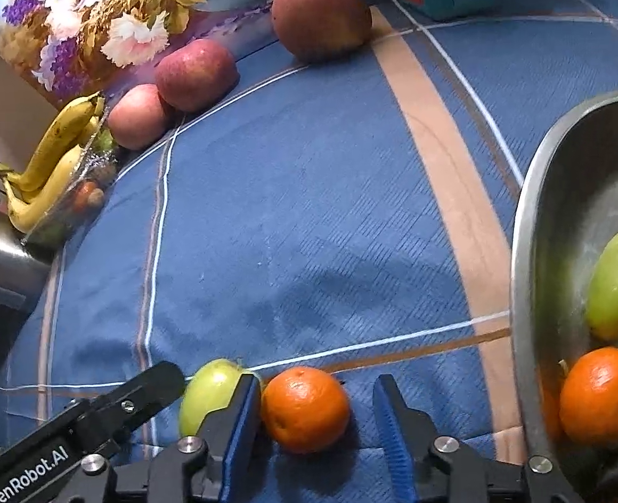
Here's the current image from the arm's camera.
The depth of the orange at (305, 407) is 108 millimeters.
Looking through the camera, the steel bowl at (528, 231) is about 96 millimeters away.
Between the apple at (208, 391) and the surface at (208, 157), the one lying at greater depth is the surface at (208, 157).
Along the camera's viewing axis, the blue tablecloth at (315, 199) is 178 millimeters out.
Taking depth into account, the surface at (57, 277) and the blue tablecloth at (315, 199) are 350 millimeters apart.
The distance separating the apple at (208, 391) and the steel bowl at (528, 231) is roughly 140 millimeters.
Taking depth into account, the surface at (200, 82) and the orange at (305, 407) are 272 millimeters apart.
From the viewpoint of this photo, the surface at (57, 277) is 320 millimeters away.
